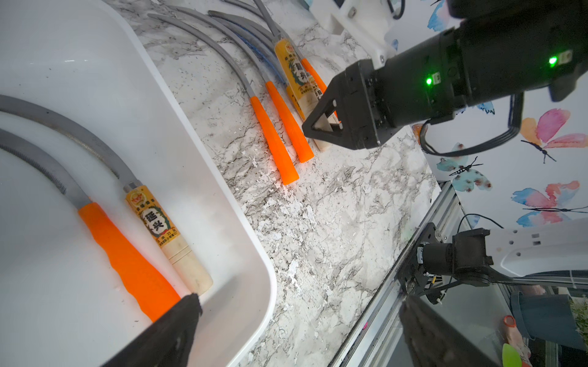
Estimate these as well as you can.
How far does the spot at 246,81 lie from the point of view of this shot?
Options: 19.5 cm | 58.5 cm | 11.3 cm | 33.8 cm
33.8 cm

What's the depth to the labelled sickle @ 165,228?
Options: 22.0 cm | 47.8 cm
22.0 cm

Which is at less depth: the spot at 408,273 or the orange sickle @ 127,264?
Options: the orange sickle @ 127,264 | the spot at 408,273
the orange sickle @ 127,264

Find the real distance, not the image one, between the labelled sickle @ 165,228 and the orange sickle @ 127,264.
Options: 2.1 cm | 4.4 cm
4.4 cm

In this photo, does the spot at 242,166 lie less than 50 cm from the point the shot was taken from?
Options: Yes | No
Yes

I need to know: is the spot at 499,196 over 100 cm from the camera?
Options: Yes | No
No

